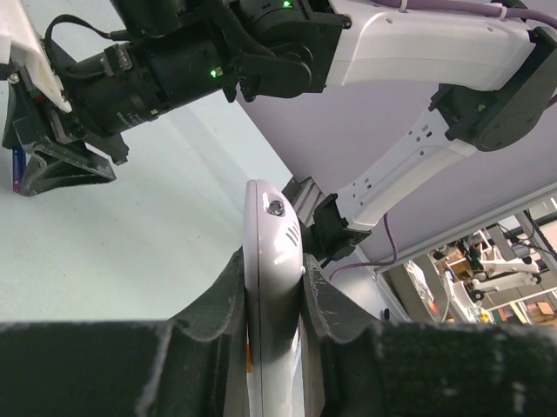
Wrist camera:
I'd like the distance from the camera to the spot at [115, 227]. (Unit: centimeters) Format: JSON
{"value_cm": 36.2}

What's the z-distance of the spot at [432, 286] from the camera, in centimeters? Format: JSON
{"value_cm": 113.7}

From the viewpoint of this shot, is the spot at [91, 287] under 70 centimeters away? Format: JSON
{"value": true}

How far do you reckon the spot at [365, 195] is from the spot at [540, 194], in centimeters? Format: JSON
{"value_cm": 49.1}

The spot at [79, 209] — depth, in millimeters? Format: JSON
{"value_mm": 339}

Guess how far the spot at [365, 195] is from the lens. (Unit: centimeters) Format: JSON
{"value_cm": 46.7}

